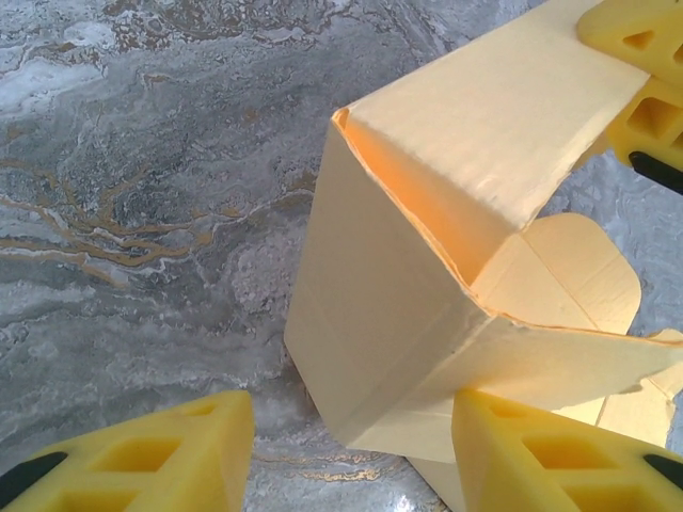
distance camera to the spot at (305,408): 15.2 cm
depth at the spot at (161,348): 13.7 cm
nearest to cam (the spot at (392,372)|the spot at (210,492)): the spot at (210,492)
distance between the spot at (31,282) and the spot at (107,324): 2.5 cm
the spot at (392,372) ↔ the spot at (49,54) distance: 16.6 cm
